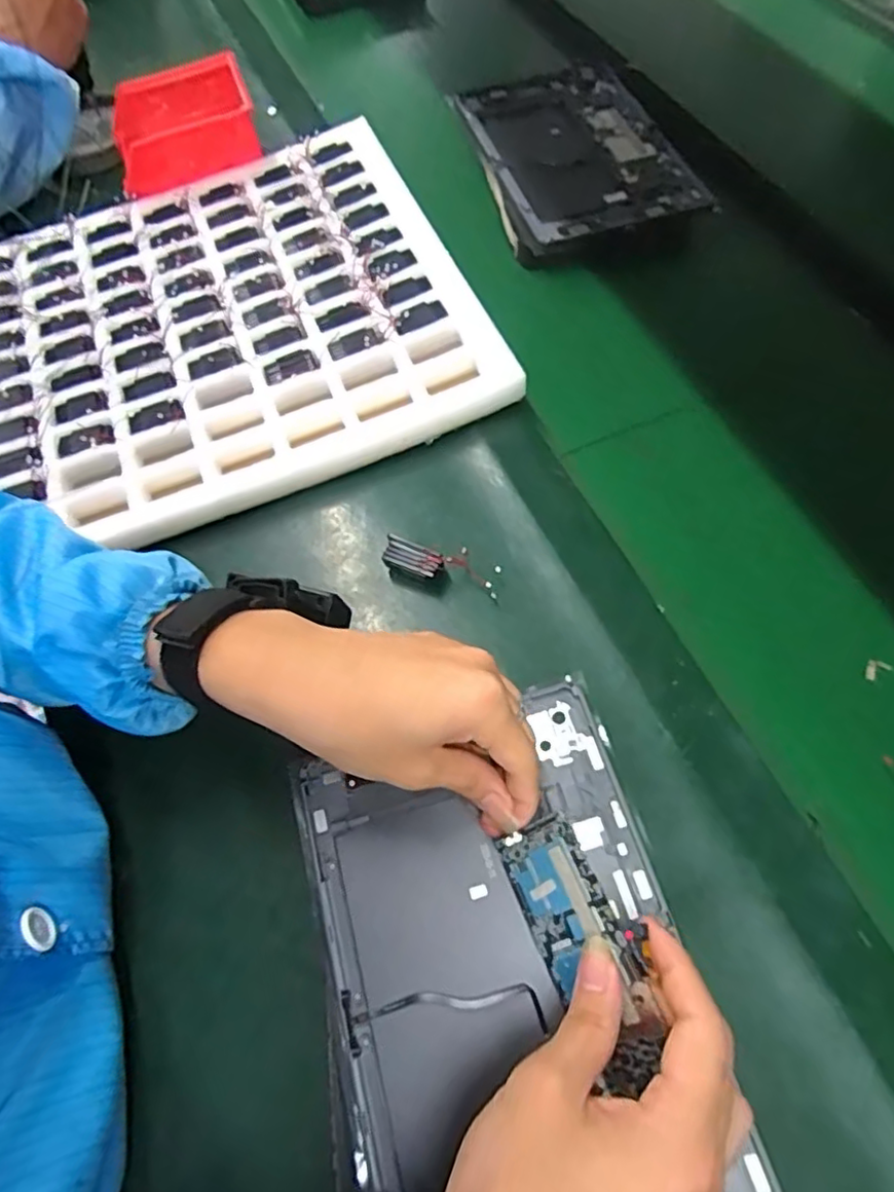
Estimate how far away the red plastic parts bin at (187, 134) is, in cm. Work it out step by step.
Edges: (116, 145), (252, 104)
Real span ≈ 13.1 cm
Span in the image = √((252 − 116)² + (145 − 104)²) = 142 px
Focal length ≈ 650 px
Depth = focal length × real span / span in the image = 650 × 13.1 / 142 = 60.0 cm
